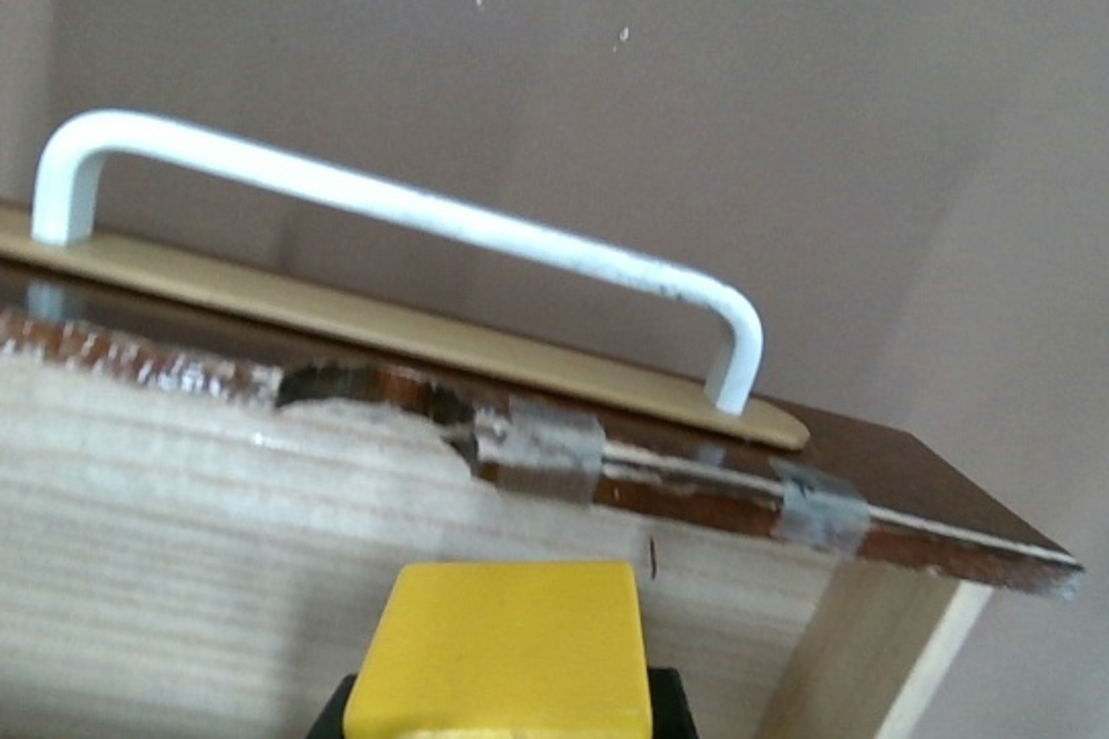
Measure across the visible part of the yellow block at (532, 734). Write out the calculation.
Physical span ~ 4.8 cm
Opposite edges: (346, 734), (649, 734)
Span in the image = 649 - 346 = 303 px
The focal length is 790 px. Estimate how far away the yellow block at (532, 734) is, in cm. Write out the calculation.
Distance from the camera = focal length * physical span / span in the image = 790 * 4.8 / 303 = 12.5 cm
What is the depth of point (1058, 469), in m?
0.394
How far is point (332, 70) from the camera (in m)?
0.292
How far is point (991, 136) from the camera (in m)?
0.322
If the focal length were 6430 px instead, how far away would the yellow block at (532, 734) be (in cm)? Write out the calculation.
Distance from the camera = focal length * physical span / span in the image = 6430 * 4.8 / 303 = 101.9 cm
